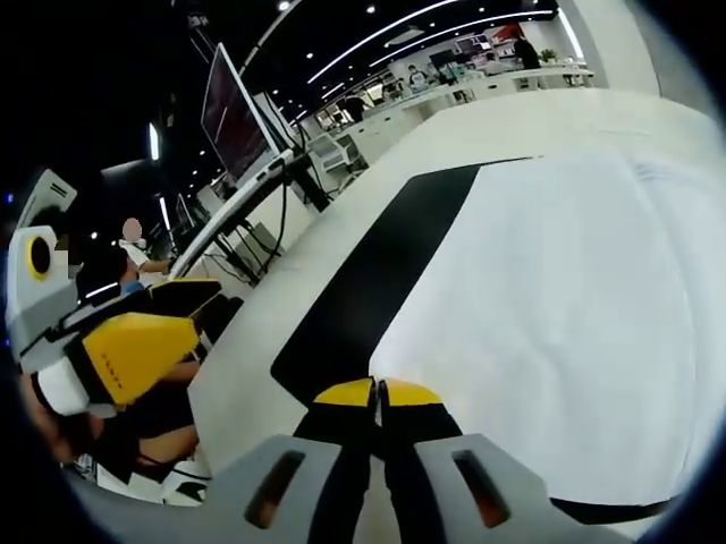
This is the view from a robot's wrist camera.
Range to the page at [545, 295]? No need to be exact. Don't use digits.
four inches
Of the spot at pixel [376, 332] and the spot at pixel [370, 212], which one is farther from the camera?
the spot at pixel [370, 212]
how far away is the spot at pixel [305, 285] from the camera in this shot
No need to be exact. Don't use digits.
eleven inches
